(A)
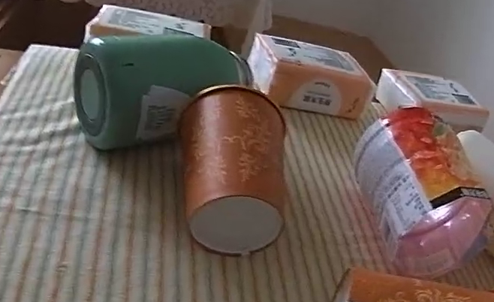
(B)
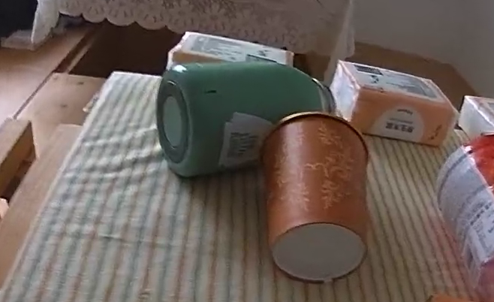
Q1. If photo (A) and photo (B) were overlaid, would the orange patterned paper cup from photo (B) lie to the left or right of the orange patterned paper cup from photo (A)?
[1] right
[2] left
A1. [1] right

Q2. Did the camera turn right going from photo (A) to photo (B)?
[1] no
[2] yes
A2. [1] no

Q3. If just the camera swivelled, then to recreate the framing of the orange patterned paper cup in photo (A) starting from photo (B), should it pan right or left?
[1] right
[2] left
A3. [1] right

